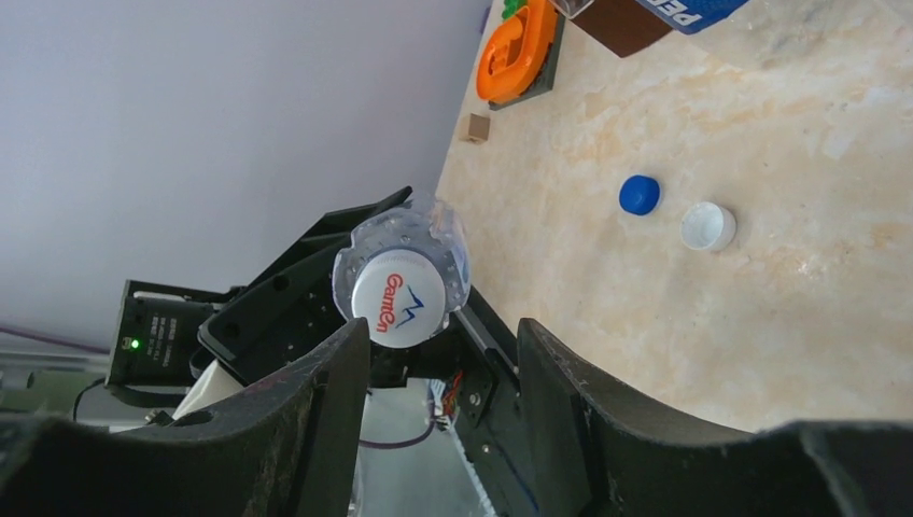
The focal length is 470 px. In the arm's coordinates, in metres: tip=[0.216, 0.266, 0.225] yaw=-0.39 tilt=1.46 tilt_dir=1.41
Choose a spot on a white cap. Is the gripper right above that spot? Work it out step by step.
White cap: pixel (397, 293)
Spot straight below the gripper: (814, 385)
Offset right in the image ≈ -0.010 m
Offset up in the image ≈ 0.012 m
Image right, in the arm's axes = (cos(yaw), sin(yaw)) = (cos(-0.39), sin(-0.39)) = (0.925, -0.380)
Image up, in the arm's axes = (-sin(yaw), cos(yaw)) = (0.380, 0.925)
Move = offset right * image right + offset up * image up = -0.010 * (0.925, -0.380) + 0.012 * (0.380, 0.925) = (-0.005, 0.015) m
New position = tip + move = (0.216, 0.266) + (-0.005, 0.015) = (0.211, 0.281) m
Distance to move = sqrt((-0.005)^2 + 0.015^2) = 0.016 m
Lined up (within 0.02 m)? 0.016 < 0.02, so yes
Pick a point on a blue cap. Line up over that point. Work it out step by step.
Blue cap: pixel (638, 198)
Spot straight below the gripper: (814, 385)
Offset right in the image ≈ -0.069 m
Offset up in the image ≈ 0.149 m
Image right, in the arm's axes = (cos(yaw), sin(yaw)) = (cos(-0.39), sin(-0.39)) = (0.925, -0.380)
Image up, in the arm's axes = (-sin(yaw), cos(yaw)) = (0.380, 0.925)
Move = offset right * image right + offset up * image up = -0.069 * (0.925, -0.380) + 0.149 * (0.380, 0.925) = (-0.007, 0.164) m
New position = tip + move = (0.216, 0.266) + (-0.007, 0.164) = (0.209, 0.430) m
Distance to move = sqrt((-0.007)^2 + 0.164^2) = 0.164 m
Already lined up (within 0.02 m)? 0.164 >= 0.02, so no
